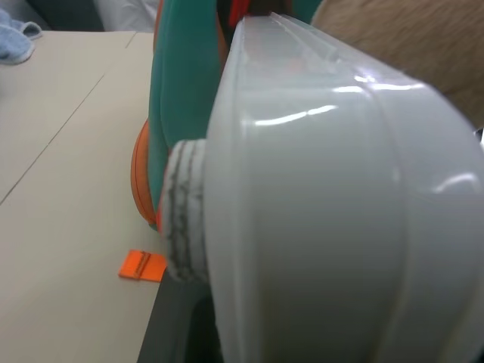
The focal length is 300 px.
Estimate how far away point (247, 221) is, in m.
0.05
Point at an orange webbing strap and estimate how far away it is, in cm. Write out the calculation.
Location: (141, 265)
Edges: (140, 279), (145, 251)
Size in pixels = √((145 − 140)² + (279 − 251)²) = 28 px
Real size ≈ 2.4 cm
Depth = focal length × real size / size in pixels = 300 × 2.4 / 28 = 25.7 cm
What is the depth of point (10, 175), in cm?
32.8
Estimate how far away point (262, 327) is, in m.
0.05
